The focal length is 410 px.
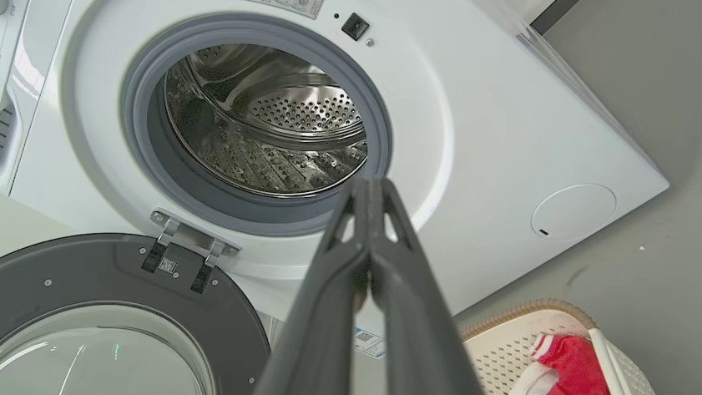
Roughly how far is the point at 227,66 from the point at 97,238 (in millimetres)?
425

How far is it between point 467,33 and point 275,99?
52.9 centimetres

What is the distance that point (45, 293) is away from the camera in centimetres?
52.9

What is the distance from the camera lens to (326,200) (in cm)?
64.7

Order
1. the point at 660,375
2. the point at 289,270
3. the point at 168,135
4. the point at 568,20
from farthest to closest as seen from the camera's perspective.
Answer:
the point at 568,20
the point at 289,270
the point at 168,135
the point at 660,375

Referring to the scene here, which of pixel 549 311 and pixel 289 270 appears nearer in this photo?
pixel 549 311

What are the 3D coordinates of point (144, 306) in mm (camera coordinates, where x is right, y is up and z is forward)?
(-283, -149, 581)

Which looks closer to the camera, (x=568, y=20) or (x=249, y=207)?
(x=249, y=207)

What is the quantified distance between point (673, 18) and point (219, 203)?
839 millimetres

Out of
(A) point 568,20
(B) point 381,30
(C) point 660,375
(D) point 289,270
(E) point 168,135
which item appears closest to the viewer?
(B) point 381,30

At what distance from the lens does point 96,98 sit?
499 millimetres

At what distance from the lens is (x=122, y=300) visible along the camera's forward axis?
56.9 cm

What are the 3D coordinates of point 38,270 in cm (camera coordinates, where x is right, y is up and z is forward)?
(-39.5, -9.2, 52.9)

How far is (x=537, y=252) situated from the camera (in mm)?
630

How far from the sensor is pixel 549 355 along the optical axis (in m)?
0.514

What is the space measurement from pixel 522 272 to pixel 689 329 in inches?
9.02

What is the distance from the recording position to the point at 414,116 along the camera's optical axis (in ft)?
1.614

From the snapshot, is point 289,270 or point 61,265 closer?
point 61,265

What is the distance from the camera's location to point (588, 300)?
0.598m

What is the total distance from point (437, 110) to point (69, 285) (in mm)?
517

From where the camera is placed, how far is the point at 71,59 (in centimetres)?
45.7

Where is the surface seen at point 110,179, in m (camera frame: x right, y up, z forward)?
(-0.344, 0.026, 0.593)

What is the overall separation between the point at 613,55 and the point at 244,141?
2.424ft
